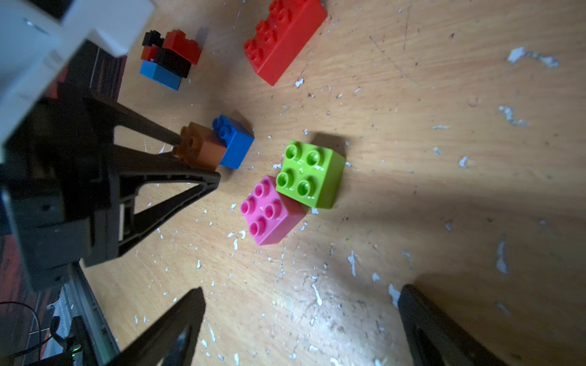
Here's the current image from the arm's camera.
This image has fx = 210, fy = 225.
To bring the long red brick at (283, 38) over to the pink brick at (269, 212), does the robot need to move it down or up in the image? Down
Which sideways move, left or right, gets the gripper away from the long red brick at (283, 38)? Right
Does steering the gripper right carry it away from the pink brick at (269, 212)? Yes
Straight-line from the fingertips, is the green brick at (309, 173) at most 9.2 cm away? Yes
